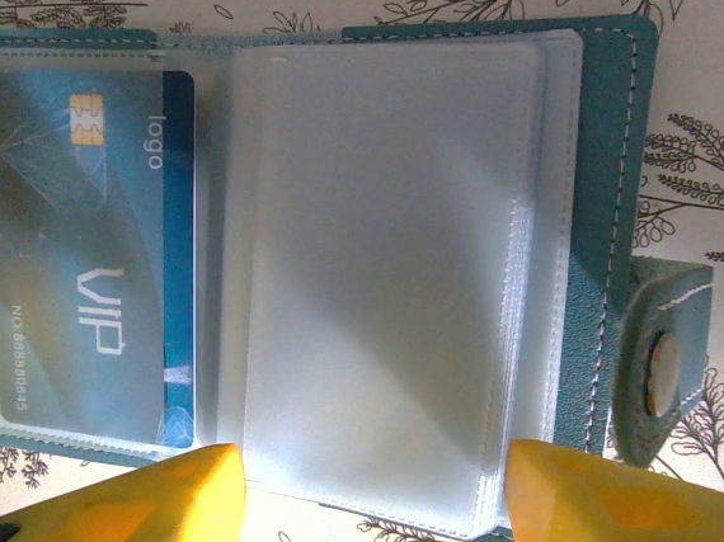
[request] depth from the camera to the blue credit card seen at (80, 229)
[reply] The blue credit card seen at (80, 229) has a depth from the camera of 11.3 centimeters.
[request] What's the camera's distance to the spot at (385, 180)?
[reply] Seen from the camera, the spot at (385, 180) lies at a depth of 9.6 centimeters.
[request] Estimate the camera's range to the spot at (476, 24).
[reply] The z-distance from the camera to the spot at (476, 24) is 9.7 centimeters.
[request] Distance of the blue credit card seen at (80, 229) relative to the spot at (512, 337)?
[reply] The direct distance between the spot at (512, 337) and the blue credit card seen at (80, 229) works out to 9.7 centimeters.
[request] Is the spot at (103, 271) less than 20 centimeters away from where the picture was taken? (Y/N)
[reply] Y
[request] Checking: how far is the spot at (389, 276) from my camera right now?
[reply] From the lens, the spot at (389, 276) is about 9.7 centimeters away.
